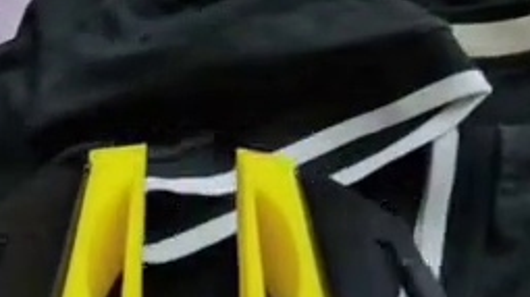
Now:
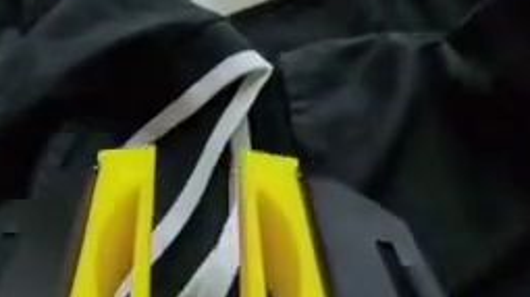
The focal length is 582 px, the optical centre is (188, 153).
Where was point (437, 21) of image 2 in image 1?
out of view
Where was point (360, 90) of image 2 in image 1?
out of view
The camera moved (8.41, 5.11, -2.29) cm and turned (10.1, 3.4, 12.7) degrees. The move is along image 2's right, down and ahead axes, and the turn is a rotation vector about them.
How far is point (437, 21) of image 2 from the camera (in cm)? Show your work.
Same point in image 1: out of view, so can't triangulate
Depth by eye ≈ 26.8 cm
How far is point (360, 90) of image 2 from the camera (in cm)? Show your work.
Same point in image 1: out of view, so can't triangulate
Depth by eye ≈ 26.8 cm
